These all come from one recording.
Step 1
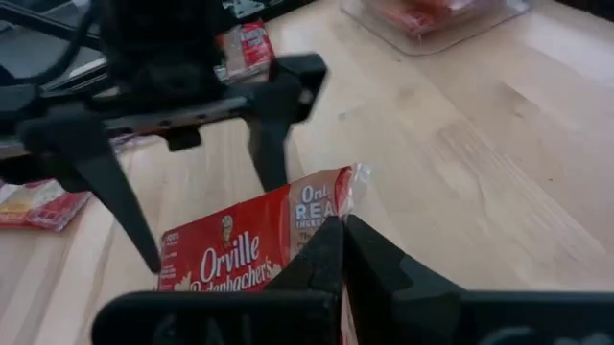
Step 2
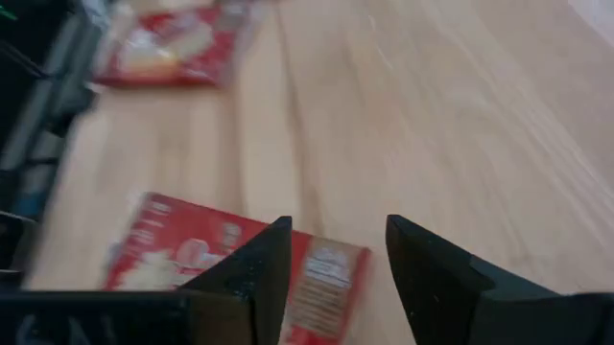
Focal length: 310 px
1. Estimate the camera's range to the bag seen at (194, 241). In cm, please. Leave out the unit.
18.5
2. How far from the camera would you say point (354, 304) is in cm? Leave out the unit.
14.8
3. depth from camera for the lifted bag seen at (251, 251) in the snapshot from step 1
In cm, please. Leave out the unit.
13.6
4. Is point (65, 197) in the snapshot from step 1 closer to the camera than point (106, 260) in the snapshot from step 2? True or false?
false
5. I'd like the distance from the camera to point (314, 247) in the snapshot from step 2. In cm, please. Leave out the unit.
15.9
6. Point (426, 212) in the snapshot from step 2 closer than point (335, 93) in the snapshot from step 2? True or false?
true
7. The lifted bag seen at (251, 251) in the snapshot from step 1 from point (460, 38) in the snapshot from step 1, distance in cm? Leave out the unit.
30.4
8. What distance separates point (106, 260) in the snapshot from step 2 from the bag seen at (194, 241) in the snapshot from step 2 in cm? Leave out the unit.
8.2
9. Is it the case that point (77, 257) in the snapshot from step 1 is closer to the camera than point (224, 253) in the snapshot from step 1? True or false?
false
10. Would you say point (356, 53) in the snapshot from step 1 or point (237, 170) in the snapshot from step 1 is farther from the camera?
point (356, 53) in the snapshot from step 1
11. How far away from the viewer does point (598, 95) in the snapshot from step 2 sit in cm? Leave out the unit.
16.2
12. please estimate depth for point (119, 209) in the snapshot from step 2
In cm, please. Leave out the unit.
23.4
